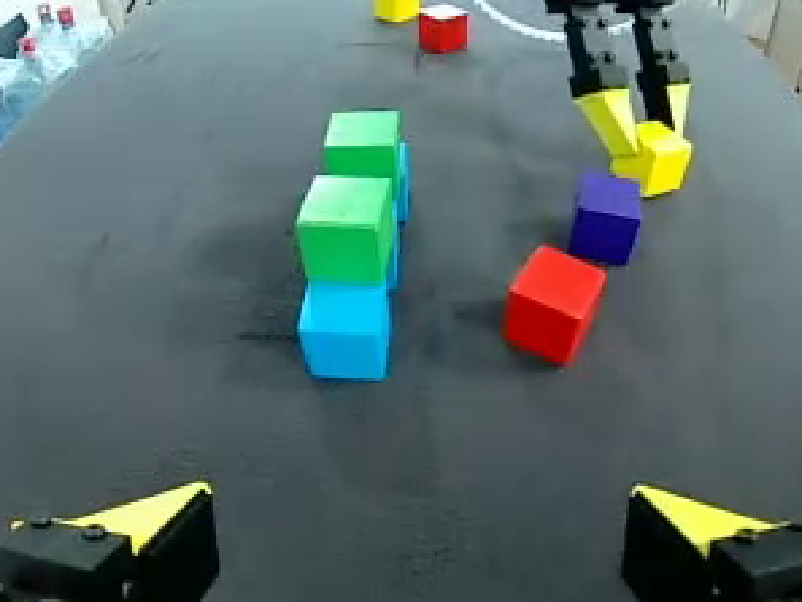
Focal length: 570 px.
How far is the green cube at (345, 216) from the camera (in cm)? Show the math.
Actual size ≈ 3.8 cm
Edges: (345, 179), (345, 282)
Size in pixels = 282 − 179 = 103 px
Depth = focal length × actual size / size in pixels = 570 × 3.8 / 103 = 21.0 cm
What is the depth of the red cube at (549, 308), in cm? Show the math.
Actual size ≈ 4.2 cm
Edges: (529, 352), (573, 257)
Size in pixels = √((573 − 529)² + (352 − 257)²) = 105 px
Depth = focal length × actual size / size in pixels = 570 × 4.2 / 105 = 22.8 cm
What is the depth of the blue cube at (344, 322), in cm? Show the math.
Actual size ≈ 3.7 cm
Edges: (342, 379), (346, 284)
Size in pixels = √((346 − 342)² + (379 − 284)²) = 95 px
Depth = focal length × actual size / size in pixels = 570 × 3.7 / 95 = 22.2 cm
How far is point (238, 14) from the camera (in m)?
0.522
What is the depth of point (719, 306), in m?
0.246
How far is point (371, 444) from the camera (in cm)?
20.3
